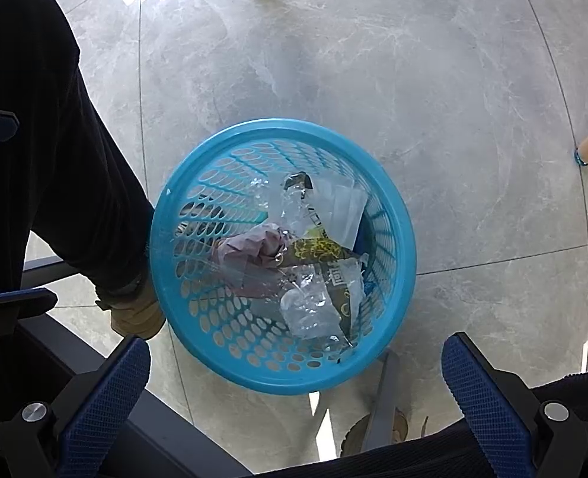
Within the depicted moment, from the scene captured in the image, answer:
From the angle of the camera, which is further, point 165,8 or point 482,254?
point 165,8

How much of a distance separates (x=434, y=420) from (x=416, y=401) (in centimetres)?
5.4

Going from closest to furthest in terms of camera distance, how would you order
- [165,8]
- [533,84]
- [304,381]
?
[304,381] → [533,84] → [165,8]

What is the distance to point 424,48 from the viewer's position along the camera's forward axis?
20.53 inches

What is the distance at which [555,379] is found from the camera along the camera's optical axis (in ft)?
1.60

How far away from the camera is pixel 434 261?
535 millimetres

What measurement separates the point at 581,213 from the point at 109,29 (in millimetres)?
1040

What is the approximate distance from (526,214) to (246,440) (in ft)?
2.15

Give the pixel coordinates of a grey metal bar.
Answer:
(381, 413)

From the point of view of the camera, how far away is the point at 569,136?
469 mm

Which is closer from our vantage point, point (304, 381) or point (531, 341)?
point (304, 381)

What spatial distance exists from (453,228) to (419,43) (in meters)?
0.31

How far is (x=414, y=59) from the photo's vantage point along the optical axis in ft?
1.73

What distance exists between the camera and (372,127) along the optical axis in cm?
55.0

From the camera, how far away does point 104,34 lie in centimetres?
68.8

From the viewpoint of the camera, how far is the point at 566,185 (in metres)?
0.47

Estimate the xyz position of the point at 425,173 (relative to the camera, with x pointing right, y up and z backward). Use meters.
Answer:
(0.202, 0.101, -0.533)

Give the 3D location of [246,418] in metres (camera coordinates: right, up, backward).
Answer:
(-0.091, -0.346, -0.641)
